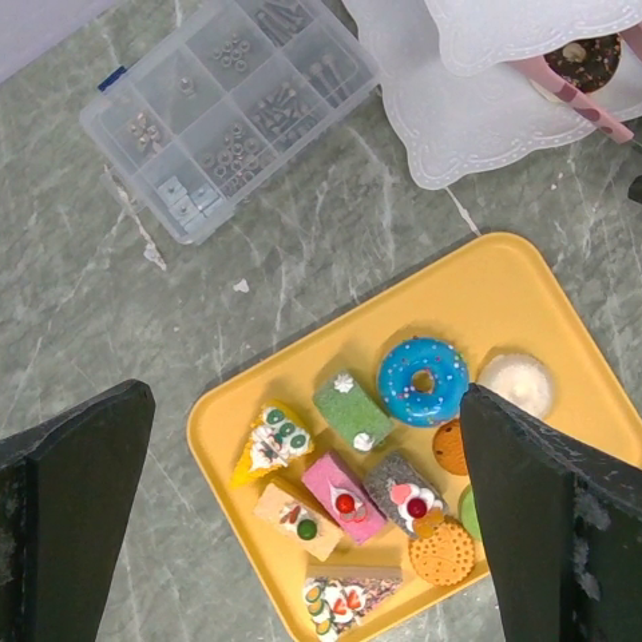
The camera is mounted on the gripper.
Rotate the picture so its left edge becomes the top. Is the blue donut @ (424, 355) now below or above the chocolate donut @ (585, 60)?
[A] below
[B] above
B
When a scanner sweeps this picture from top to bottom, does it reach the chocolate donut @ (585, 60) earlier than the blue donut @ (424, 355)?
[A] no
[B] yes
B
Looking from the camera, on which side of the blue donut @ (424, 355) would you fail to find the chocolate donut @ (585, 60), right or left?
[A] right
[B] left
B
